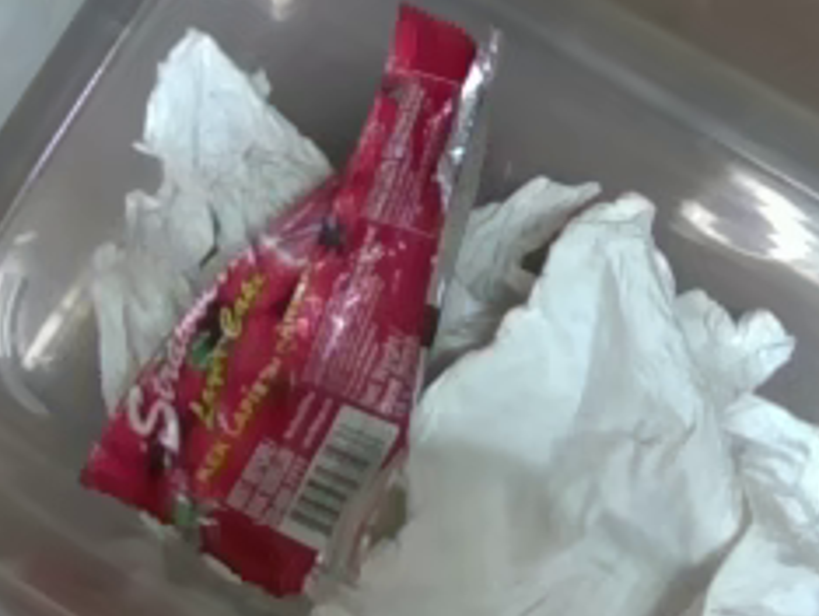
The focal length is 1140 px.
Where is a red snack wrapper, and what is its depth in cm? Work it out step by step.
Pixel: (257, 435)
Opposite edges: (198, 544), (482, 69)
Apparent size = sqrt((482 - 198)^2 + (544 - 69)^2) = 553 px
Physical size ≈ 12.6 cm
Distance = focal length * physical size / apparent size = 1140 * 12.6 / 553 = 26.0 cm
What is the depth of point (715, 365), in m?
0.269
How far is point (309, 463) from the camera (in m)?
0.263
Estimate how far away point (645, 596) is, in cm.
27.0
